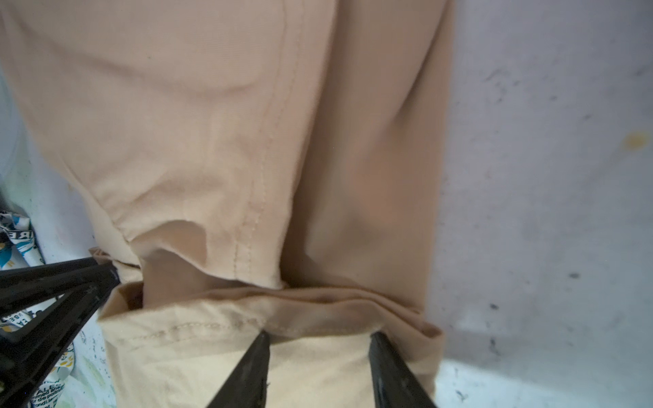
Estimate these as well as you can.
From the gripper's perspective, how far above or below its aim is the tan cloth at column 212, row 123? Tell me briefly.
It's 3.0 inches up.
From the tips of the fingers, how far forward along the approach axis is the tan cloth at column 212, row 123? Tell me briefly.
The tan cloth at column 212, row 123 is 1.4 inches ahead.
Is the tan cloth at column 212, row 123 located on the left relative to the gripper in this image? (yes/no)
Yes
